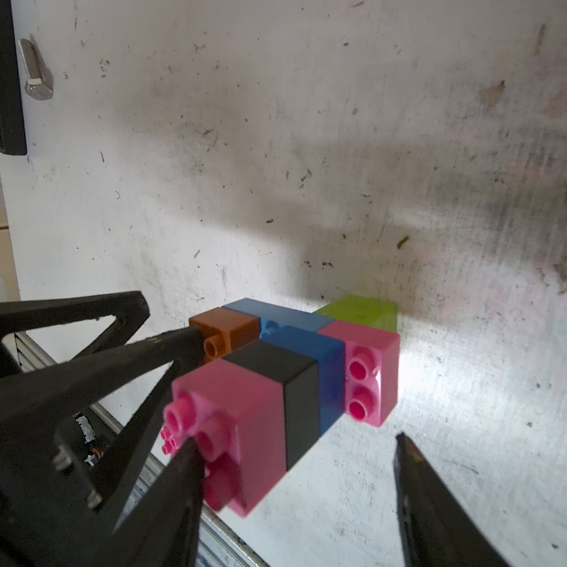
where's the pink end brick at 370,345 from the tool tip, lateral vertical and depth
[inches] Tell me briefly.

The fingertips need to go 1.1 in right, 0.2 in up and 1.8 in forward.

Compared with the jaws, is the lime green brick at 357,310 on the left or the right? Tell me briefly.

Hmm, right.

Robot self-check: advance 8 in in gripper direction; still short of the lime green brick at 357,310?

no

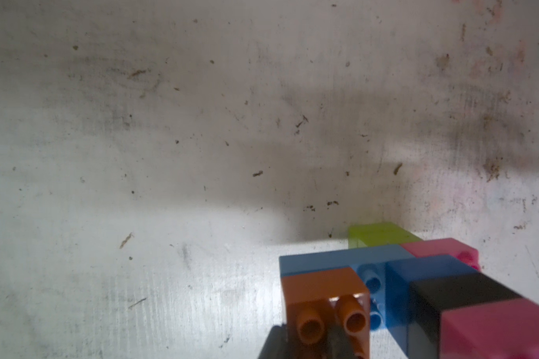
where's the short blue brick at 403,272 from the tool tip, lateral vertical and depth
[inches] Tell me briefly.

The fingertips need to go 1.5 in right, 0.6 in up and 0.7 in forward.

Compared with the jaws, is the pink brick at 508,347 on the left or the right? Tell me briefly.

Hmm, right.

